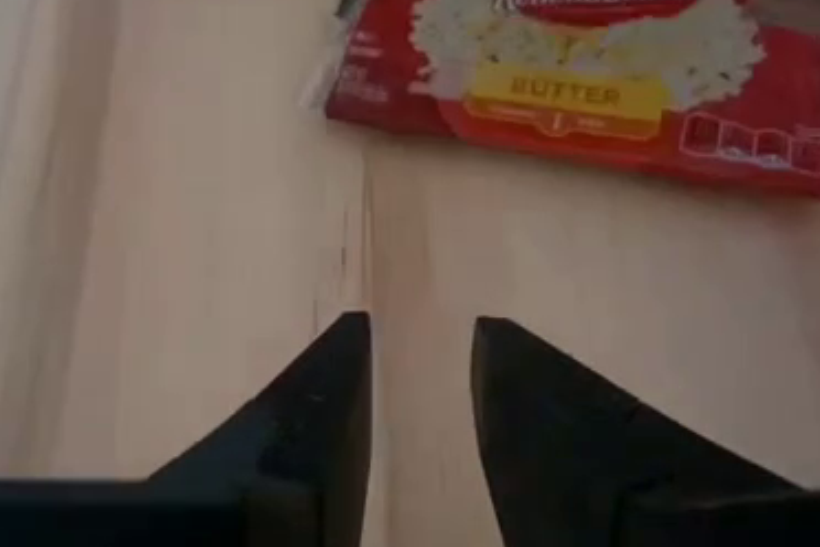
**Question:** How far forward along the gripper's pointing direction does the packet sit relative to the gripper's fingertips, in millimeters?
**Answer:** 152

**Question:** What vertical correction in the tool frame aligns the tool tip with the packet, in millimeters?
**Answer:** up by 31

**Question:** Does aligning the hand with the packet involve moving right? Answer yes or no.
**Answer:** Yes.

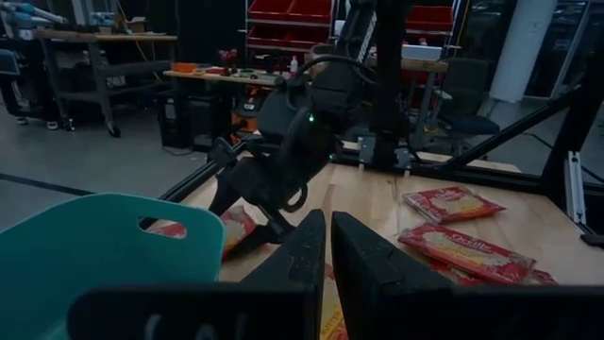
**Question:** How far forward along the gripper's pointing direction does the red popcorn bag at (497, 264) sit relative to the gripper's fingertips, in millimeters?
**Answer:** 252

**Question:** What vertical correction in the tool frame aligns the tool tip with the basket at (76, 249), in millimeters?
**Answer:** down by 132

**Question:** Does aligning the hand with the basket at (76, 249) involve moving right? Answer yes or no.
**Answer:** No.

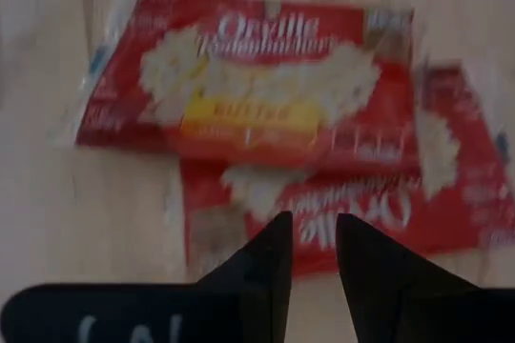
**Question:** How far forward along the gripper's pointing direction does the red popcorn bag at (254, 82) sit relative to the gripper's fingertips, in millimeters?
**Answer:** 76

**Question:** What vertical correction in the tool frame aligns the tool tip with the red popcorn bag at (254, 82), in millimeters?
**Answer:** up by 45

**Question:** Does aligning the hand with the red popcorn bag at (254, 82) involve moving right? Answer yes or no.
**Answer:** No.

